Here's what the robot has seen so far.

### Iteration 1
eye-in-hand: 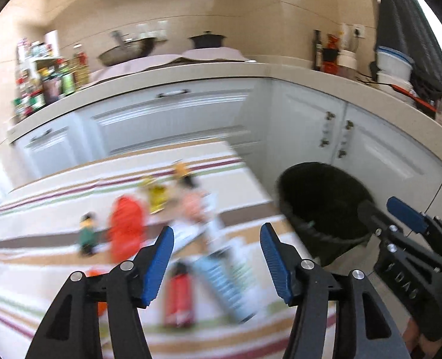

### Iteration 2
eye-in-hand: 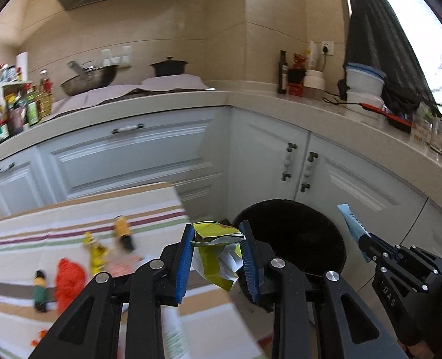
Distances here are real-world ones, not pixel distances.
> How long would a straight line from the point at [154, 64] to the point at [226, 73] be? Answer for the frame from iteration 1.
Estimated: 278 millimeters.
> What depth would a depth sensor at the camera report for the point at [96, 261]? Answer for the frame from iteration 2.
197 millimeters or so.
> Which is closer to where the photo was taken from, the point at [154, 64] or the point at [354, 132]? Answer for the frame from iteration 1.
Looks like the point at [354, 132].
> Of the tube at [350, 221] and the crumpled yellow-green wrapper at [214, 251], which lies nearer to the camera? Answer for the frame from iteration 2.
It's the crumpled yellow-green wrapper.
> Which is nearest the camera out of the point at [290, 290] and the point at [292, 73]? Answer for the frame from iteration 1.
Should be the point at [290, 290].
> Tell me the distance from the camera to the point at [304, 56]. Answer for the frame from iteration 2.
808 millimeters.
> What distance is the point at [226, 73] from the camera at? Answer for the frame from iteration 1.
618 millimeters or so.
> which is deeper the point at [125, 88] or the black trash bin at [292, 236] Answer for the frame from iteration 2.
The point at [125, 88] lies farther out.
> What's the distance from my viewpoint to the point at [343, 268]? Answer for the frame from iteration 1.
Depth: 503 millimeters.
